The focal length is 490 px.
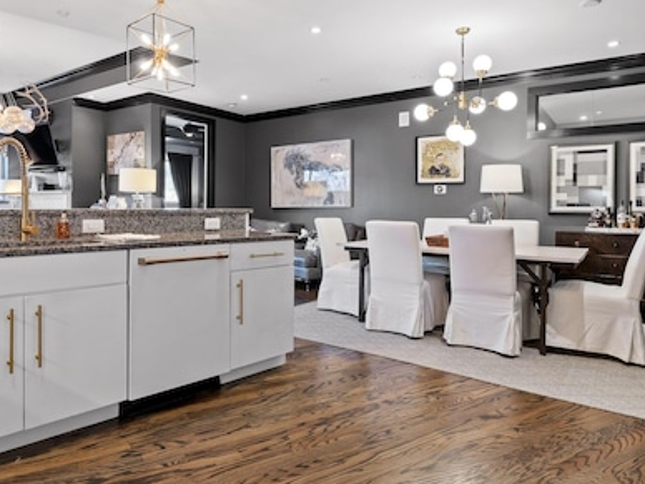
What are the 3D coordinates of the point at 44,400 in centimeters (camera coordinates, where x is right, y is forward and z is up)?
(-122, 214, -69)

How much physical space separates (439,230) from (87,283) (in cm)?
416

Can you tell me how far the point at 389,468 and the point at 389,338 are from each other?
202cm

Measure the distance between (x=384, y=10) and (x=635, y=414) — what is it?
316cm

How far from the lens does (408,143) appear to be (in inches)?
262

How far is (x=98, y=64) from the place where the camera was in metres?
5.62

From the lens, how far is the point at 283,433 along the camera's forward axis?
241cm

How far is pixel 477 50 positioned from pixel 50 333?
14.7ft

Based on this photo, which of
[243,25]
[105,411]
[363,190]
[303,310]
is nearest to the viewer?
[105,411]

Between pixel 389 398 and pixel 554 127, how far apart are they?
408cm

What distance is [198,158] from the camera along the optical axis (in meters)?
7.78

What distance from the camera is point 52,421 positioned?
86.2 inches

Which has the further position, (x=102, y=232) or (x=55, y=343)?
(x=102, y=232)

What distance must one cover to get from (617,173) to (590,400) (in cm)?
319

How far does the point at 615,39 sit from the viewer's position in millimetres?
4533

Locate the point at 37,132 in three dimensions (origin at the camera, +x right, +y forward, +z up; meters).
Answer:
(-4.18, 6.88, 1.61)

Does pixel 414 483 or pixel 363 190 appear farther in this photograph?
pixel 363 190

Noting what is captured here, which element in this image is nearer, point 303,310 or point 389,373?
point 389,373

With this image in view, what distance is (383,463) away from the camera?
85.7 inches

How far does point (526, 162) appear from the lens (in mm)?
5727

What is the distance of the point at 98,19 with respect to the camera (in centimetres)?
399

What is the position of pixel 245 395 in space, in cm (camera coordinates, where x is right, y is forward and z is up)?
(-45, 287, -87)

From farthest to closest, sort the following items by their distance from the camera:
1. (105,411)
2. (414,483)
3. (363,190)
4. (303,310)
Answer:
(363,190) → (303,310) → (105,411) → (414,483)
